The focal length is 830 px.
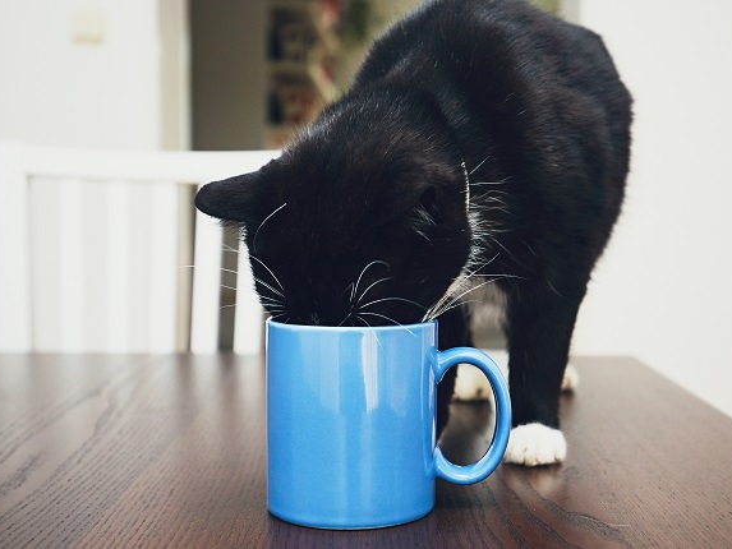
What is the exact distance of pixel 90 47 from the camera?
86.6 inches

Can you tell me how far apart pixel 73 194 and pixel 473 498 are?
0.91m

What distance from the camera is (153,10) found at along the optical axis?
7.21 ft

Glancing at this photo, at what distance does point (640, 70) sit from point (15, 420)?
1659mm

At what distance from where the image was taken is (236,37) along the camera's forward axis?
13.1 feet

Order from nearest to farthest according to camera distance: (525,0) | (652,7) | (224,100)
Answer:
(525,0) → (652,7) → (224,100)

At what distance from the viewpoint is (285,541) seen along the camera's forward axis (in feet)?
1.40

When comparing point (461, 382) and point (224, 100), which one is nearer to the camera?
point (461, 382)

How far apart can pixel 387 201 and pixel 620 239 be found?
5.12 feet

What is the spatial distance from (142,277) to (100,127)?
16.8 inches

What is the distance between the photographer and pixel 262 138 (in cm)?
423

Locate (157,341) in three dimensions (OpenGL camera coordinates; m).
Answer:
(-0.31, -0.10, -1.24)

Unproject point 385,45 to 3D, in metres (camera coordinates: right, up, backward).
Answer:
(0.02, 0.22, -0.79)

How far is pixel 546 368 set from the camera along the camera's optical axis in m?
0.69

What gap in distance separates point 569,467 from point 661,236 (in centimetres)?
152

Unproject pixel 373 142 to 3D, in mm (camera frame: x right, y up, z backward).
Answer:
(5, 89, -561)

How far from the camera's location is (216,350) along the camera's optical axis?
1.18 m

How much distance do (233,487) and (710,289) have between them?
5.63 ft

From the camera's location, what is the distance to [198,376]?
0.90 m

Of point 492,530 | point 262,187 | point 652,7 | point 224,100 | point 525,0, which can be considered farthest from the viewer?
point 224,100

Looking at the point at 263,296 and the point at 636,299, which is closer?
the point at 263,296

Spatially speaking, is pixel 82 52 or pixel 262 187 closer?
pixel 262 187

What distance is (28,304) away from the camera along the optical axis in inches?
46.8
